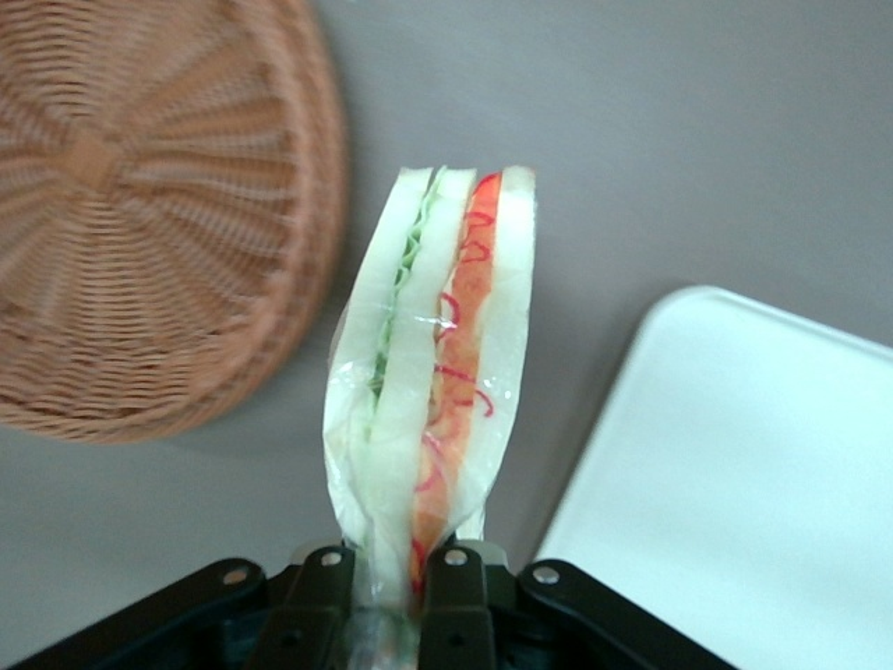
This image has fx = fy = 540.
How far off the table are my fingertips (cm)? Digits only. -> 16.6
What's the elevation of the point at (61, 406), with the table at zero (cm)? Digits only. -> 4.6
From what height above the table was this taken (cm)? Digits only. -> 30.9
